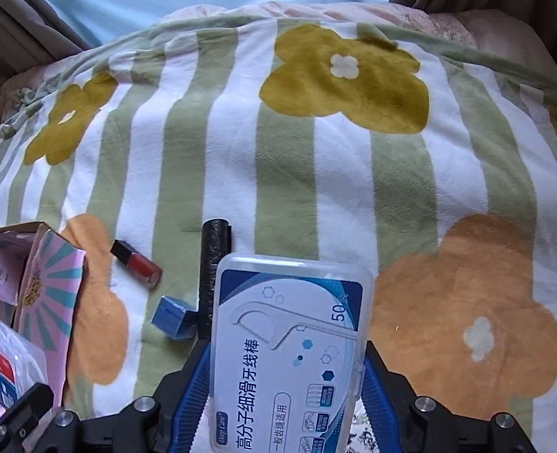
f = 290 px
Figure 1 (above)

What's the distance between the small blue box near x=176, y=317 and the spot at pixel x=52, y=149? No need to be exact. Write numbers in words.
Four hundred twenty-one millimetres.

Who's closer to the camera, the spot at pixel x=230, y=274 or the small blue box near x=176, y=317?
The spot at pixel x=230, y=274.

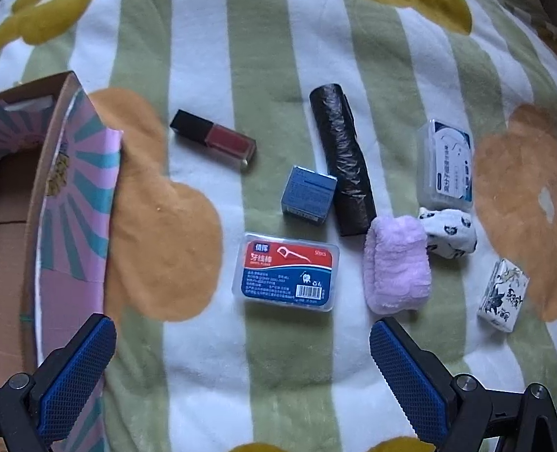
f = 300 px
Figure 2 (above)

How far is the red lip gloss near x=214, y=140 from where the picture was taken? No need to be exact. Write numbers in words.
Two hundred fifty-six millimetres.

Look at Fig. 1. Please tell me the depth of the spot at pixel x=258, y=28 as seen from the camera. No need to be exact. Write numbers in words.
Four hundred six millimetres.

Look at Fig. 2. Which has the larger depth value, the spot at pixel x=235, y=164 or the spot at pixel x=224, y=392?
The spot at pixel x=235, y=164.

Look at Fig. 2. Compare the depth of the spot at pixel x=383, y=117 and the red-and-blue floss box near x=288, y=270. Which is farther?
The spot at pixel x=383, y=117.

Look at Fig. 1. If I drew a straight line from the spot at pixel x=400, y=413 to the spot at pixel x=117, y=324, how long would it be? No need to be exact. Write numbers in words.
Three hundred thirty-nine millimetres.

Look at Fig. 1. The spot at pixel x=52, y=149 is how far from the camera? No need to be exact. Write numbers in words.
Three hundred ninety-seven millimetres.

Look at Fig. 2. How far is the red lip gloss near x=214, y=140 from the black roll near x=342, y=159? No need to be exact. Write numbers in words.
One hundred twelve millimetres.

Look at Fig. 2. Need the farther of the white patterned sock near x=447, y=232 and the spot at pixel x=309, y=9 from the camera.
The spot at pixel x=309, y=9.

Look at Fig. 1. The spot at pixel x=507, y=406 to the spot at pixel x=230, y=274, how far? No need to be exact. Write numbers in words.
Two hundred sixty-two millimetres.

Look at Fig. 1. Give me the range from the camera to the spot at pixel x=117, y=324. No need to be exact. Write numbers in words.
Three hundred one millimetres.

